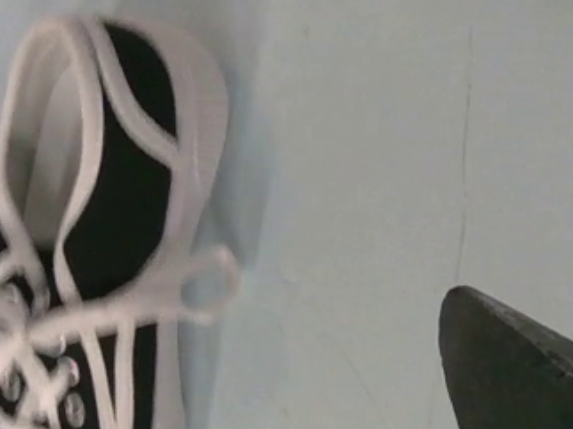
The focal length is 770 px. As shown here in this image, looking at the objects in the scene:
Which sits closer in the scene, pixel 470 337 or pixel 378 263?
pixel 470 337

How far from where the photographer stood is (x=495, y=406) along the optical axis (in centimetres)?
12.3

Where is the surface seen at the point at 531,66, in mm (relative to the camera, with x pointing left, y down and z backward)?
(-91, -55, -294)

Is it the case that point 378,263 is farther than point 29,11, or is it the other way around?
point 29,11

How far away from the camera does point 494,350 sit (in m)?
0.124

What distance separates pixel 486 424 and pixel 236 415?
195mm

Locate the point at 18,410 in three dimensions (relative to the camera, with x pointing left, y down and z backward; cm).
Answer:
(10.3, 7.5, -28.3)

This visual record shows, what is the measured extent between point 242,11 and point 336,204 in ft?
0.309

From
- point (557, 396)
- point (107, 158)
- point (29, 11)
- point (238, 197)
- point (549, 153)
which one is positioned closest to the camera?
point (557, 396)

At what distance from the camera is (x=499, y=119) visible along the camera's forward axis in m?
0.295

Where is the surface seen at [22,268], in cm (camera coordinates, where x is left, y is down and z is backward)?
(9.5, 1.9, -26.7)

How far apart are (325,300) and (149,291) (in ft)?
0.243

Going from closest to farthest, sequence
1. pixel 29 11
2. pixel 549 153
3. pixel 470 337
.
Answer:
pixel 470 337, pixel 549 153, pixel 29 11

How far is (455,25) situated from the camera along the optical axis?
30.3cm

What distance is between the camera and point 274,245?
312mm

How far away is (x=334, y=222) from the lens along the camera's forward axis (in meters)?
0.307

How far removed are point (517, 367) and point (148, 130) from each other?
180 millimetres

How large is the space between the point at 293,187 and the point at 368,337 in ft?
0.219

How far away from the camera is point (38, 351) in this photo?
0.274m

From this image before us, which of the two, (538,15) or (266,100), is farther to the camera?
(266,100)

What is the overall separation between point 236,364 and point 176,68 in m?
0.121

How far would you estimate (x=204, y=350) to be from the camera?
0.315m

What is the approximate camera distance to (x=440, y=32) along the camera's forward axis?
0.304m
